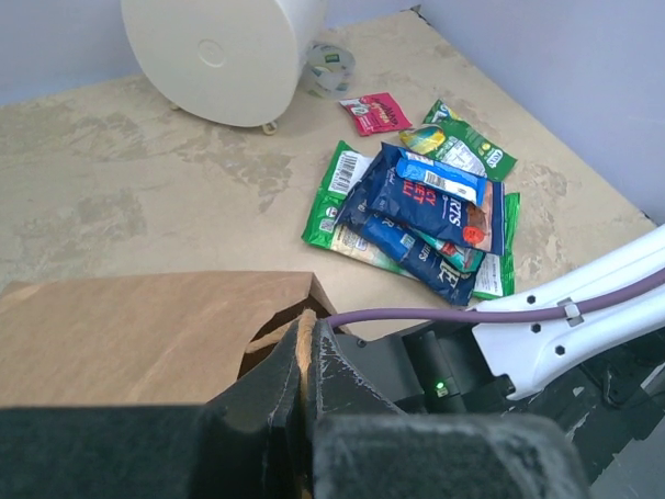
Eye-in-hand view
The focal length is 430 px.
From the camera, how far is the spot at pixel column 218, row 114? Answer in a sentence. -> In camera coordinates, the spot at pixel column 218, row 114 has a depth of 62.8 centimeters.
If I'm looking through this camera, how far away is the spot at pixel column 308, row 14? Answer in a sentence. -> The camera sees the spot at pixel column 308, row 14 at a depth of 55.0 centimeters.
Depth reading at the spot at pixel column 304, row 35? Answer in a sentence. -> Along the camera's viewing axis, the spot at pixel column 304, row 35 is 54.4 centimeters out.
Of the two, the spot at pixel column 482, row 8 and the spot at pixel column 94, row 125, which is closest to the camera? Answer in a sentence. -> Of the spot at pixel column 94, row 125 and the spot at pixel column 482, row 8, the one nearer the lens is the spot at pixel column 94, row 125.
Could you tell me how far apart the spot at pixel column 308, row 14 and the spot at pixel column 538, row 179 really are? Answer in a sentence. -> As the crow flies, the spot at pixel column 308, row 14 to the spot at pixel column 538, row 179 is 45.8 centimeters.
